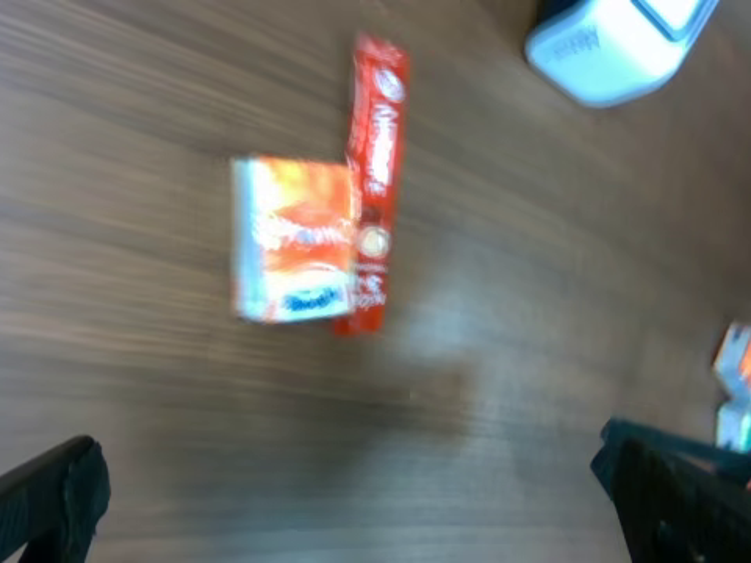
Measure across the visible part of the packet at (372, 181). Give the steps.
Real size ≈ 15.8 cm
Edge pixels: (361, 332), (383, 40)
Size in pixels = √((383 - 361)² + (332 - 40)²) = 293 px
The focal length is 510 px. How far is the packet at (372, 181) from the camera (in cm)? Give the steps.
Depth = focal length · real size / size in pixels = 510 · 15.8 / 293 = 27.5 cm
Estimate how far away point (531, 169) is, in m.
0.351
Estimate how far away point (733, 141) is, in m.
0.498
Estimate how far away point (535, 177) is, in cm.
35.3
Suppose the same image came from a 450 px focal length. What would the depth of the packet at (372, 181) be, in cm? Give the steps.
Depth = focal length · real size / size in pixels = 450 · 15.8 / 293 = 24.3 cm
